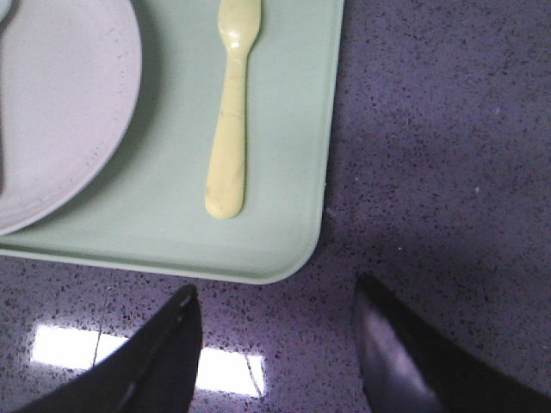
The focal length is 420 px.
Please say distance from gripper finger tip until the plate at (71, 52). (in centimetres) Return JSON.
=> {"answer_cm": 23.1}
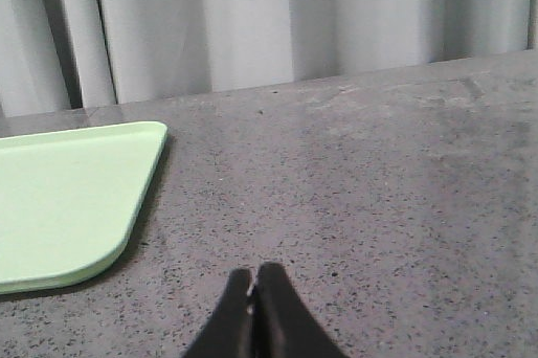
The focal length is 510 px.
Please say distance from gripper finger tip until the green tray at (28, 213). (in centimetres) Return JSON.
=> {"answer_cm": 31.8}
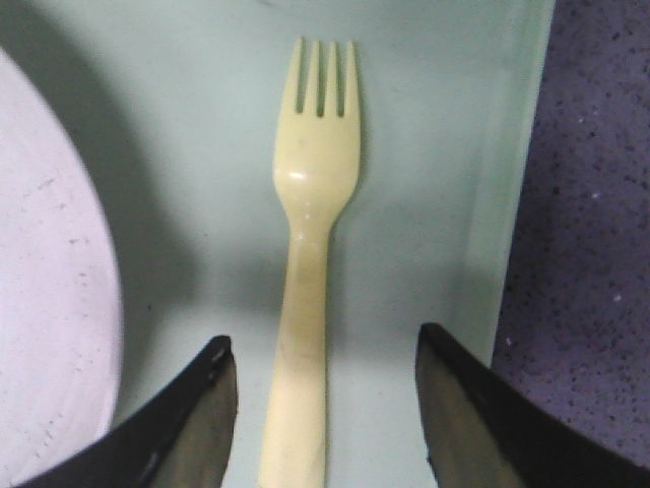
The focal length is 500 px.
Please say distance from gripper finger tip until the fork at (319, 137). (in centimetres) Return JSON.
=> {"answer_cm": 7.0}
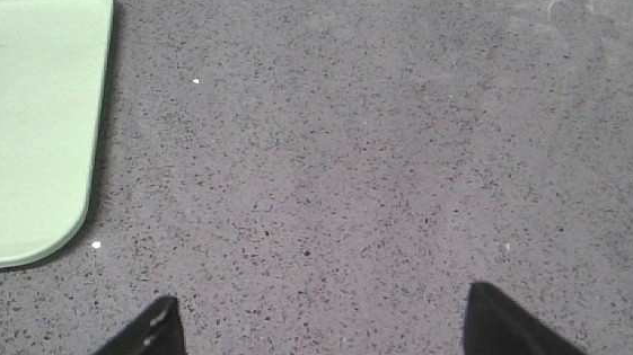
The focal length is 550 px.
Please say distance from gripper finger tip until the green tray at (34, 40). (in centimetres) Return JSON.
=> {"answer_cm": 40.6}
